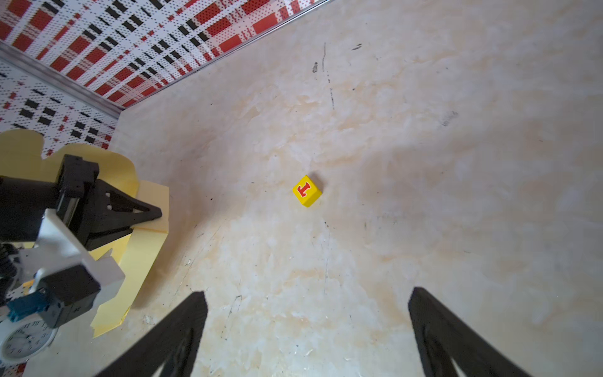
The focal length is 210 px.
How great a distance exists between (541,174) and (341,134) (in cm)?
21.2

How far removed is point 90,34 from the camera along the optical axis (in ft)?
1.774

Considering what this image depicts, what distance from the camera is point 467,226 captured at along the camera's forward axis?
21.2 centimetres

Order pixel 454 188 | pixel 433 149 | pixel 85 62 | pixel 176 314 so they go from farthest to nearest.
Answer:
pixel 85 62
pixel 433 149
pixel 454 188
pixel 176 314

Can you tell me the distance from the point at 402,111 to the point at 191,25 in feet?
1.845

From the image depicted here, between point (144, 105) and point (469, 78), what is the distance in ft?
2.701

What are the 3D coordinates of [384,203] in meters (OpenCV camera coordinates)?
(0.095, 0.022, 0.254)

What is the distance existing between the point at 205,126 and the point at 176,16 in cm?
27.6

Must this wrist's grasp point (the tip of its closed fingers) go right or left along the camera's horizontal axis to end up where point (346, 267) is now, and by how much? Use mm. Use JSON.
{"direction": "right", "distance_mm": 50}

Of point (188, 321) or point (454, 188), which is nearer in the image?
point (188, 321)

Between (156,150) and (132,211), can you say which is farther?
(156,150)

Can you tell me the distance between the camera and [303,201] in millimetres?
282

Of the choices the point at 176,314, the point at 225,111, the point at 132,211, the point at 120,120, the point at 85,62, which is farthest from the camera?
the point at 120,120

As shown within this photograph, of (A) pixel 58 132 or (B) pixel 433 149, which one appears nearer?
(B) pixel 433 149

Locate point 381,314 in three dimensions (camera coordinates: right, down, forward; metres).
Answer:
(0.079, 0.128, 0.220)

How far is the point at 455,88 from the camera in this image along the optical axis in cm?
26.0

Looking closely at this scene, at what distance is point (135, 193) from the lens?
0.316 meters

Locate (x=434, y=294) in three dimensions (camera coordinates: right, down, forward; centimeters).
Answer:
(12.6, 10.2, 20.7)

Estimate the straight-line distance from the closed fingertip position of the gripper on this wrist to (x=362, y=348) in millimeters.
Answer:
176

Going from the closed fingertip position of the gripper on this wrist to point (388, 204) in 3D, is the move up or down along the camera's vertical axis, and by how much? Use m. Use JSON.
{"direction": "up", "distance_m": 0.027}

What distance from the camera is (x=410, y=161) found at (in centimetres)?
25.6

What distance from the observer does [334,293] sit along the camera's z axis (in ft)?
0.811

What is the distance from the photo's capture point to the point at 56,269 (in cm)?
17.4

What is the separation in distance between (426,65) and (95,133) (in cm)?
97.5

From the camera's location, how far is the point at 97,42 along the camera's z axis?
0.561m

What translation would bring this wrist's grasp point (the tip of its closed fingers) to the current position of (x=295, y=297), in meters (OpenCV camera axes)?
(-0.011, 0.083, 0.171)

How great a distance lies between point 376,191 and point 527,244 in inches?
5.51
